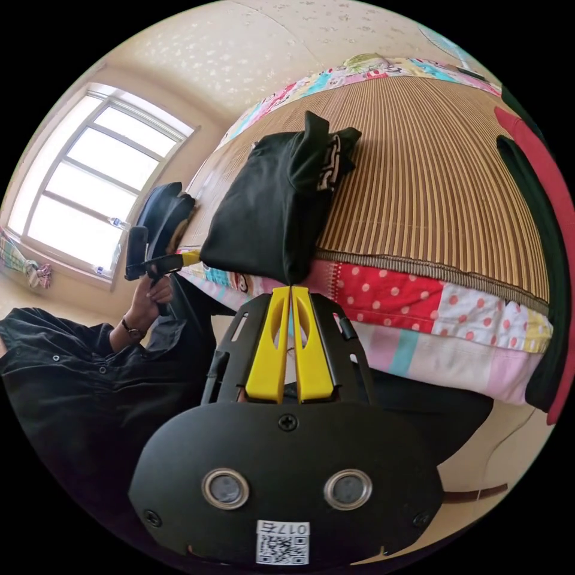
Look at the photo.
So is the spot at pixel (x=368, y=333) further from the camera than 0.4 m, would you say?
A) No B) Yes
Answer: A
Determine the distance from the spot at pixel (x=368, y=333) to the spot at pixel (x=357, y=283).
A) 0.060 m B) 0.028 m C) 0.130 m
Answer: A
Roughly how far is the spot at pixel (x=393, y=312) from the spot at pixel (x=187, y=324) in the actual scene?
A) 2.079 m B) 0.578 m C) 1.096 m D) 0.305 m
Answer: B
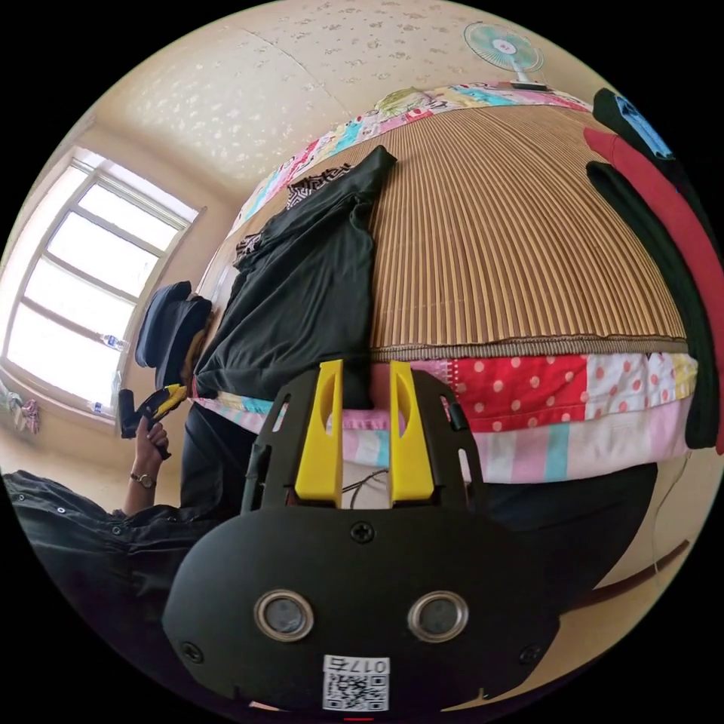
So is the spot at pixel (x=188, y=293) further from the camera than 2 m, would you say?
A) No B) Yes
Answer: A
Determine the distance from the spot at pixel (x=406, y=287) to the spot at pixel (x=188, y=293).
A) 0.619 m B) 0.985 m
Answer: B
Roughly how far is the spot at pixel (x=407, y=208) from the spot at pixel (x=369, y=259) in the actual scene?
A) 0.015 m B) 0.116 m C) 0.059 m D) 0.030 m
Answer: B
